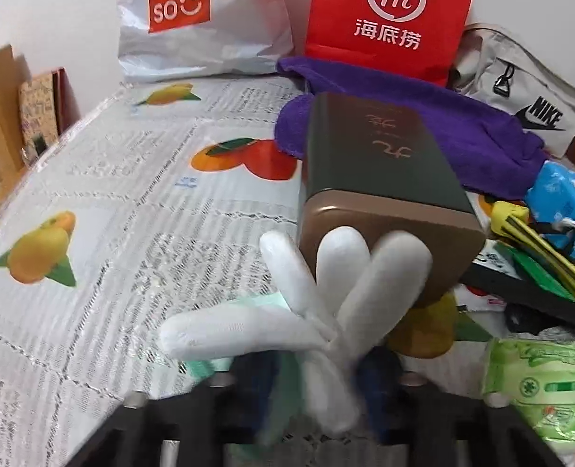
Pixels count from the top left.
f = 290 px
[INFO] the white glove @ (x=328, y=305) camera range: 3.8 in
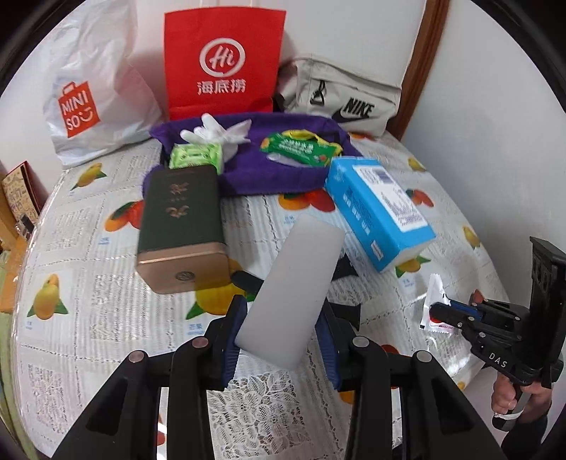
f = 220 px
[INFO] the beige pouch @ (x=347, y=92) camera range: 15.4 in
